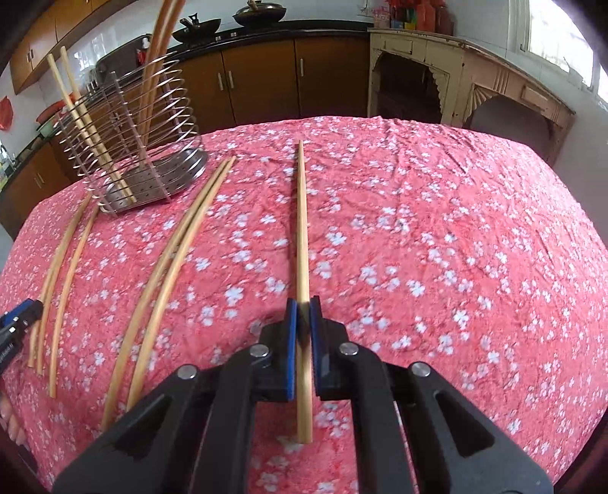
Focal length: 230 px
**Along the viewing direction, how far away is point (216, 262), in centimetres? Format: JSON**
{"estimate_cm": 14.8}

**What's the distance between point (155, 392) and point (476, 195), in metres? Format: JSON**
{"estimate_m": 0.274}

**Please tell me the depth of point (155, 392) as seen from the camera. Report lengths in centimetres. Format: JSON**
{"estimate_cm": 5.3}

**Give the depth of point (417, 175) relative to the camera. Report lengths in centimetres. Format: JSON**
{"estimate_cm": 20.0}

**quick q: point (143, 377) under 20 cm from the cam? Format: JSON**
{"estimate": true}

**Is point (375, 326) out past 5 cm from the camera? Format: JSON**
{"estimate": true}

